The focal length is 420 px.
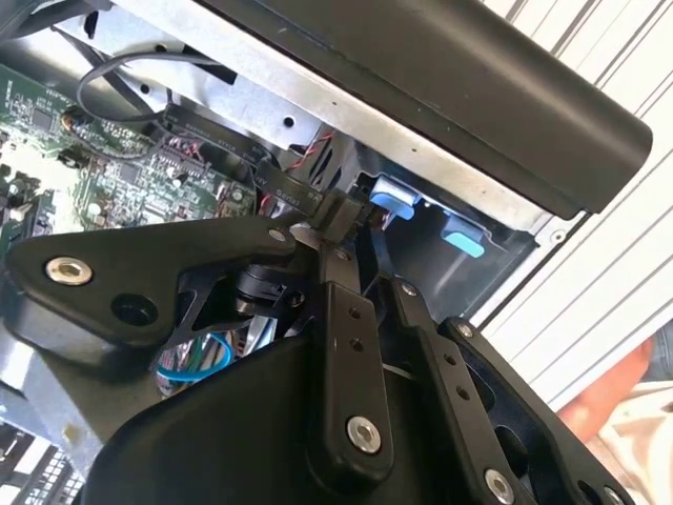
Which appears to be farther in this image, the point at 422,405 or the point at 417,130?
the point at 417,130

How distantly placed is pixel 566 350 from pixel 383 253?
0.35 m

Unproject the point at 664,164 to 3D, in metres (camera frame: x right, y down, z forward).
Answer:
(0.245, -0.065, 0.307)

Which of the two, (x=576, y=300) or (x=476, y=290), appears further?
(x=576, y=300)

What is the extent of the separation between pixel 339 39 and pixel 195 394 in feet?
0.31

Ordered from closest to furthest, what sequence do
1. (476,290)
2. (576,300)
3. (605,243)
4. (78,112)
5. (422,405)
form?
(422,405), (476,290), (78,112), (605,243), (576,300)

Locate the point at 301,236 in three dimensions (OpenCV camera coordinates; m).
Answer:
(-0.010, -0.005, 0.126)

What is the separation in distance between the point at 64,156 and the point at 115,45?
0.14m

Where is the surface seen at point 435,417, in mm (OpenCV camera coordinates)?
(19, 32, 79)

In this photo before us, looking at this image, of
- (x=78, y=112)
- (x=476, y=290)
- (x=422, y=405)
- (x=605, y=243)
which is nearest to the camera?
(x=422, y=405)

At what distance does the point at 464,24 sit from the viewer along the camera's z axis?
113 mm

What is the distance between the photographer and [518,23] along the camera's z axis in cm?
26.3

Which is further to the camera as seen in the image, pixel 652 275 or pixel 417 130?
pixel 652 275

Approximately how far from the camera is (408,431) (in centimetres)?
7.8

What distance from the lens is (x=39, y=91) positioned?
10.14 inches

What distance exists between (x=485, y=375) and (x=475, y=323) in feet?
0.20

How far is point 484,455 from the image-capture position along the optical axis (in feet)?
0.23

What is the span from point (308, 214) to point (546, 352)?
35.6cm

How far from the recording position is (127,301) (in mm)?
71

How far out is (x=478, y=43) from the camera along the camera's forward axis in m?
0.12

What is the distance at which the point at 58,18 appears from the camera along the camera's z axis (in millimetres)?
154

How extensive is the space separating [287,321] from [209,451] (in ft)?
0.18

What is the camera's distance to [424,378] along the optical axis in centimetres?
8.9
